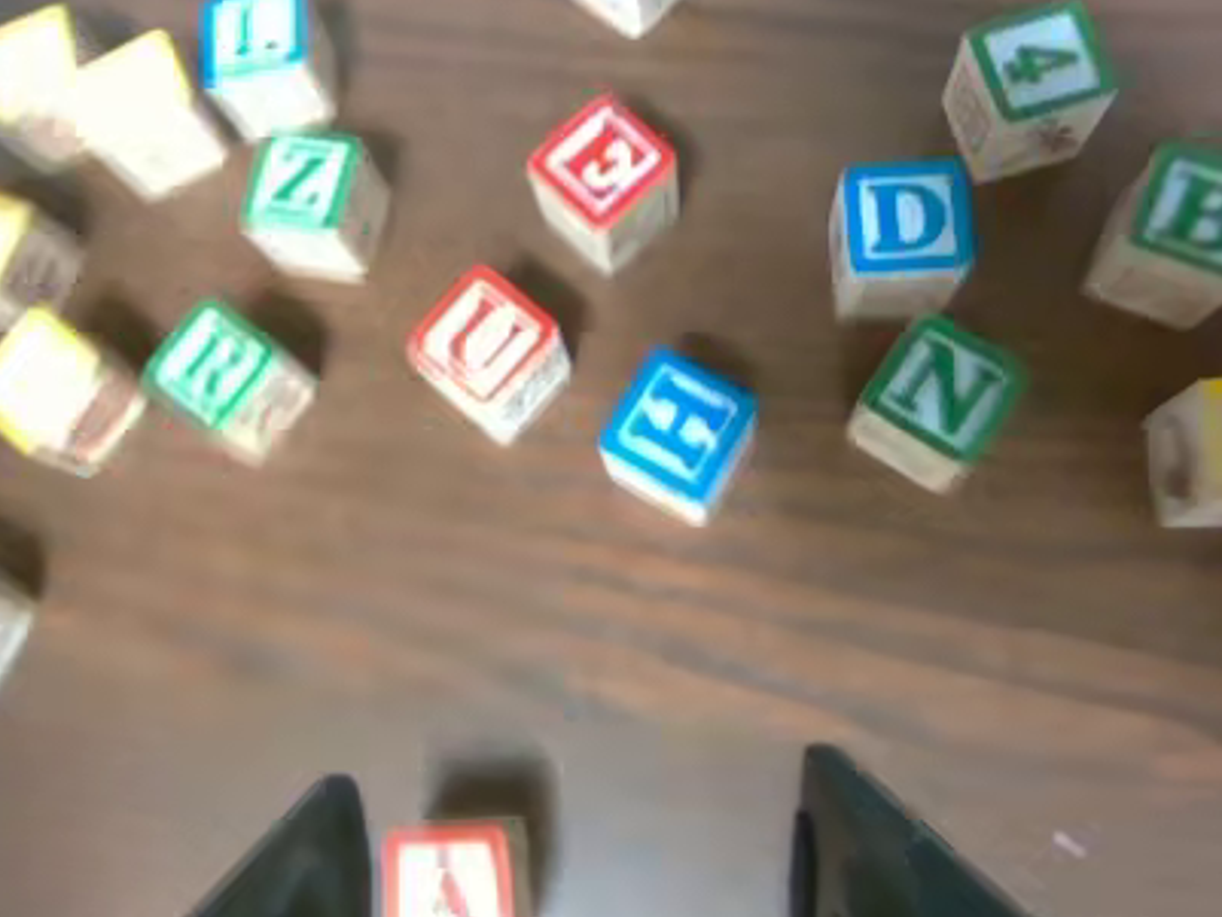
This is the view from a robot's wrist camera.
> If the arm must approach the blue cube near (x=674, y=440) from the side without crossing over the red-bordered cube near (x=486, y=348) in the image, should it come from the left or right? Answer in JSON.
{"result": "right"}
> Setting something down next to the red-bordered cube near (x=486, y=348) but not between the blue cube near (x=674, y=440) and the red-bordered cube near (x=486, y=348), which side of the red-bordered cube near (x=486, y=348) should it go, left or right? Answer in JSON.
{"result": "left"}
